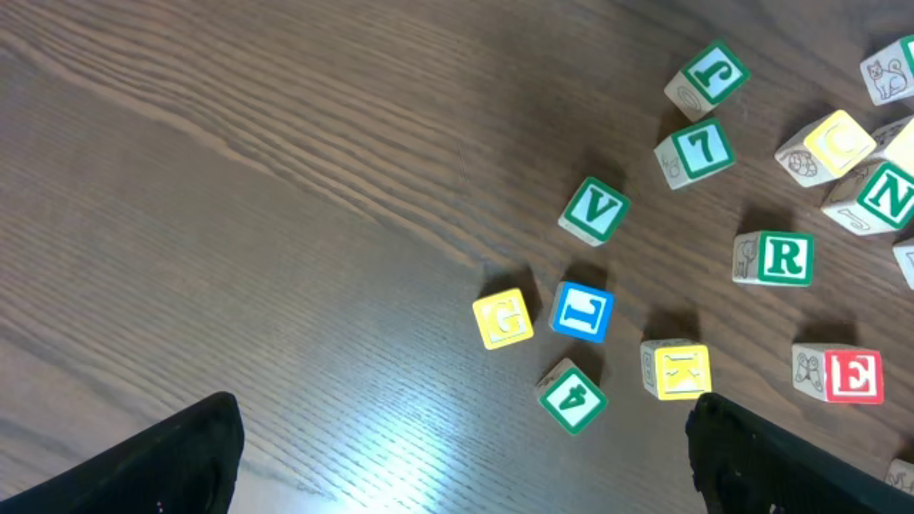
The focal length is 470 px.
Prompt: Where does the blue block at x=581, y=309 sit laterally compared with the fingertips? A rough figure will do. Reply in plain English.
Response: Best guess: 7 cm to the right.

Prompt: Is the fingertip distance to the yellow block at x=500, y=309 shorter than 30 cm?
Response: Yes

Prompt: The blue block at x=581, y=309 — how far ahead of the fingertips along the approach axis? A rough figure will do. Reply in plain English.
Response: About 16 cm, forward only.

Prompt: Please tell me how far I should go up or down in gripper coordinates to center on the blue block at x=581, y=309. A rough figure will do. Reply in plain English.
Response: The up/down offset of the blue block at x=581, y=309 from the tool axis, in the gripper's frame, is 7 cm down.

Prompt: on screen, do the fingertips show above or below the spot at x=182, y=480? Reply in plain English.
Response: The fingertips appear above the spot at x=182, y=480 in the 2D image.

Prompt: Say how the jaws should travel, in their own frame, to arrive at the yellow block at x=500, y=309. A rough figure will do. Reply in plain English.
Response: Shift 2 cm to the right, 8 cm down and 16 cm forward.

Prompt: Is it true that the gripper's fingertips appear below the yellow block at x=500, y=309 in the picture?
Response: Yes.

